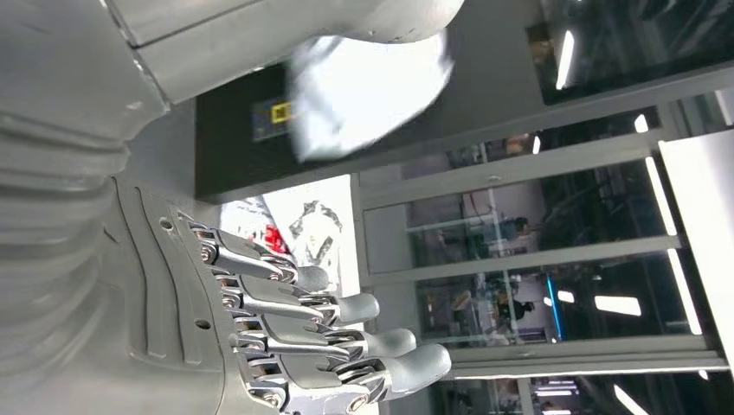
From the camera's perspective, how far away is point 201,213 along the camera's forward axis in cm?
45.7
